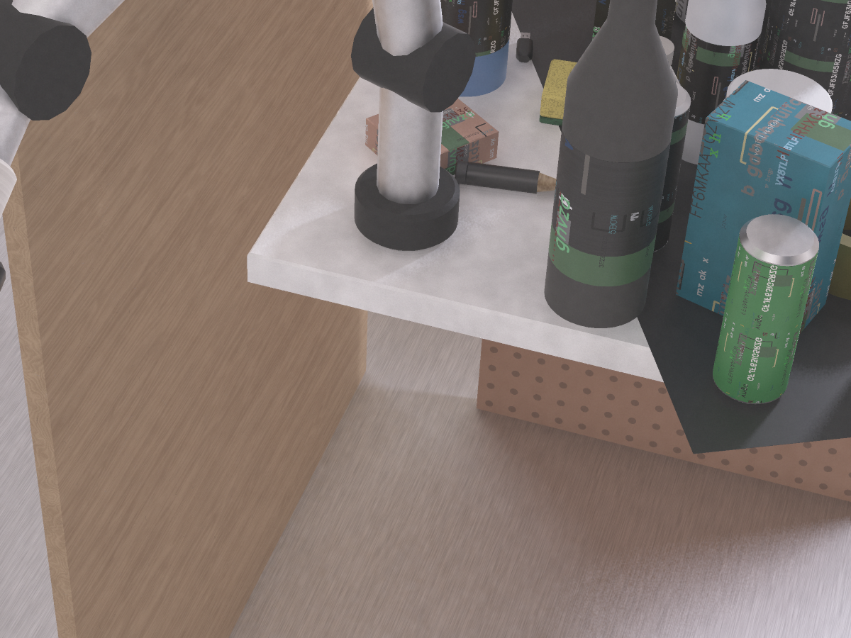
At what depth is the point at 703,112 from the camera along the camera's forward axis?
4.937 feet

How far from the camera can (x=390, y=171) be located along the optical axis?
1.41 metres

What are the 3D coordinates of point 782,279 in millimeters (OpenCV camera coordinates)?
(236, -26, 1244)

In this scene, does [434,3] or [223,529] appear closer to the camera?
[434,3]

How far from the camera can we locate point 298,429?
2.41 meters

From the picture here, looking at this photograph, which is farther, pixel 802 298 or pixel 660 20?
pixel 660 20

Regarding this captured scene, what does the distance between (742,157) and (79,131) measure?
546mm

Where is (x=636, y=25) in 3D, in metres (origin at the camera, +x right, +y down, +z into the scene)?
(0.138, -0.193, 1.235)

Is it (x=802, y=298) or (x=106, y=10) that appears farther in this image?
(x=802, y=298)

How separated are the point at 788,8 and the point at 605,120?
0.955 ft

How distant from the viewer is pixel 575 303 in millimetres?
1369

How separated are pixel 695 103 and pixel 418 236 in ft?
0.85

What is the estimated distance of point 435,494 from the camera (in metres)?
2.51

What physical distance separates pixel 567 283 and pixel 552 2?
44.3 cm

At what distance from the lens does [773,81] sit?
57.07 inches

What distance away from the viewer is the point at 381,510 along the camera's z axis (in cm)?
248.8

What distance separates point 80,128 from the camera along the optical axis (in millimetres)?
1524

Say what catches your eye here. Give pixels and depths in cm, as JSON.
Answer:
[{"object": "box", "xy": [763, 177], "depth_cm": 130.3}, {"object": "plug", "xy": [524, 48], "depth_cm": 163.7}]
